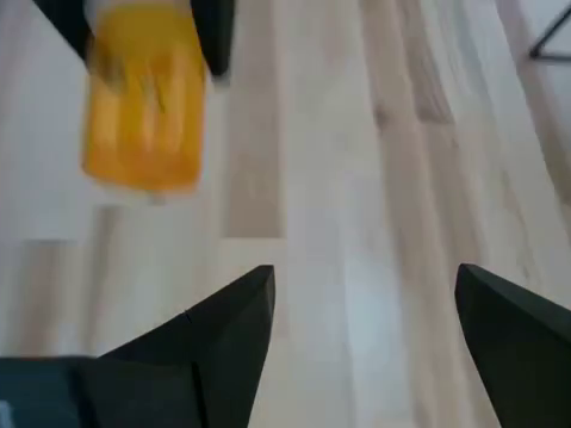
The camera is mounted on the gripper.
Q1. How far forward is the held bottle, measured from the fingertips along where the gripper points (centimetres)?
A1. Roughly 3.0cm

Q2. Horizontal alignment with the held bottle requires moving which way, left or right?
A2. Left

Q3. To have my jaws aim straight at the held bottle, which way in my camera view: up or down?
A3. Up

